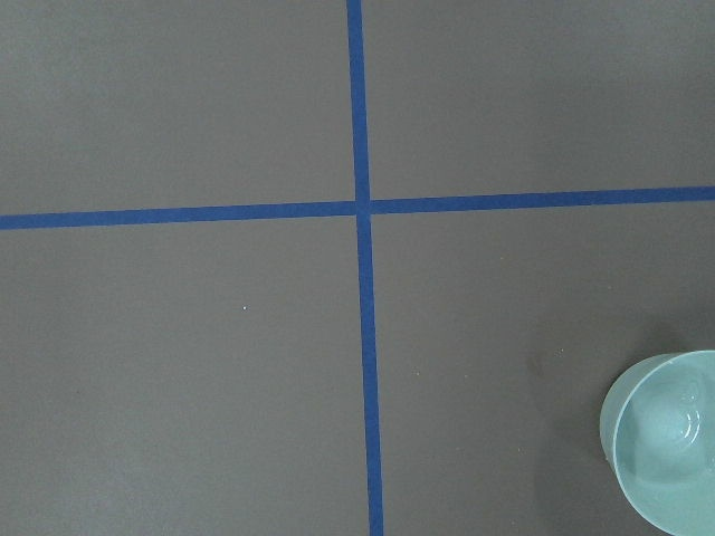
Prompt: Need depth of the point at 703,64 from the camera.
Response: Depth: 36.2 centimeters.

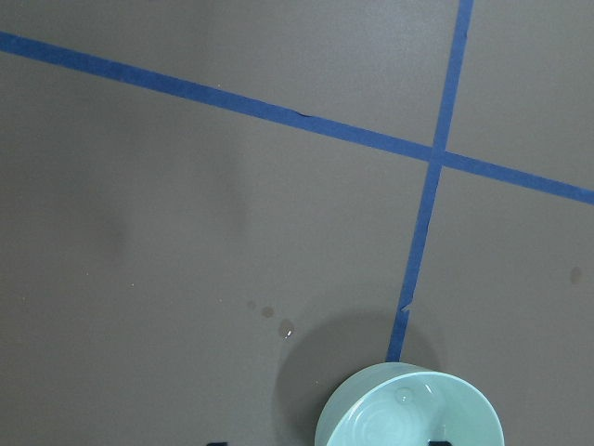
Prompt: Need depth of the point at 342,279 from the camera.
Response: Depth: 27.9 centimeters.

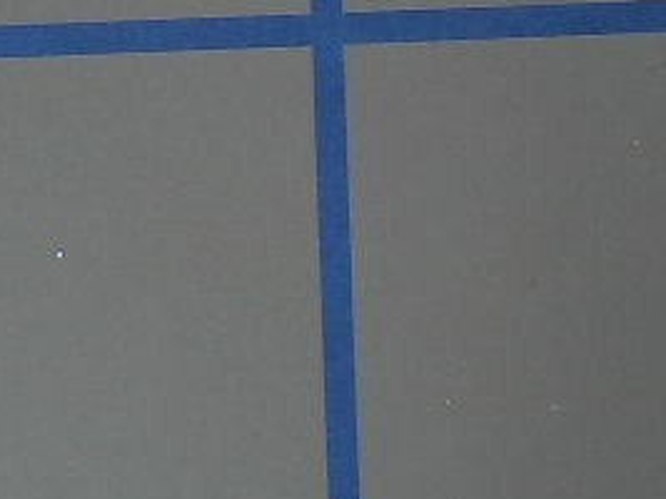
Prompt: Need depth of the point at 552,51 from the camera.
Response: Depth: 36.2 centimeters.

